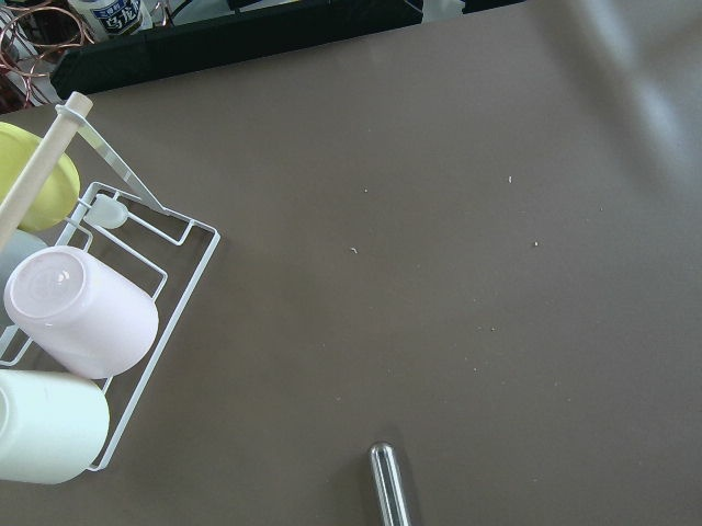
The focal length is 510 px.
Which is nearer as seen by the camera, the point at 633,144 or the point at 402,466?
the point at 402,466

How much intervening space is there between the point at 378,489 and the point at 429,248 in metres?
0.22

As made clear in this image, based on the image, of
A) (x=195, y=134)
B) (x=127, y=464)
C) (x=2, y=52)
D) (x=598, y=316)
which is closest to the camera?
(x=127, y=464)

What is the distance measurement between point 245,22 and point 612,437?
0.52 m

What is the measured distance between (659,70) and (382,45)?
1.011 ft

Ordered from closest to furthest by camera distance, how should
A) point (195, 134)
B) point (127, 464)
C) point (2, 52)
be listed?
point (127, 464) → point (195, 134) → point (2, 52)

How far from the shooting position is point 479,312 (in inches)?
18.91

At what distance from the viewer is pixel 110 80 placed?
526 mm

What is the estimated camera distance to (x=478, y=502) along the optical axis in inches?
17.13

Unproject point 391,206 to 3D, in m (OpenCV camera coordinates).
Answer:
(0.039, -0.059, 0.507)

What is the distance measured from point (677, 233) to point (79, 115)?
536mm

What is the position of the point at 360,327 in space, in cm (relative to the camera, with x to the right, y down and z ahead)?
(0.8, 5.7, 47.3)

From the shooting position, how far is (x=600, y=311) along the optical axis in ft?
1.59

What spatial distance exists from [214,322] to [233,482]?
139 millimetres

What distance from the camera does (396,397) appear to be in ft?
1.50

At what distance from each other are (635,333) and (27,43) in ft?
2.45

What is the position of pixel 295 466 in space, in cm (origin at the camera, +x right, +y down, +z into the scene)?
(-4.8, 17.2, 43.8)

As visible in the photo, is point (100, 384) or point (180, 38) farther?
point (180, 38)

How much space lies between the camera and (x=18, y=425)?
0.941 feet

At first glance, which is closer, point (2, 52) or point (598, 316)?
point (598, 316)

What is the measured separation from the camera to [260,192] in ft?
1.66

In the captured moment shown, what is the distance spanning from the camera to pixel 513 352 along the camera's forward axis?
47.1 centimetres

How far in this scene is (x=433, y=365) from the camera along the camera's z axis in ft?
1.53
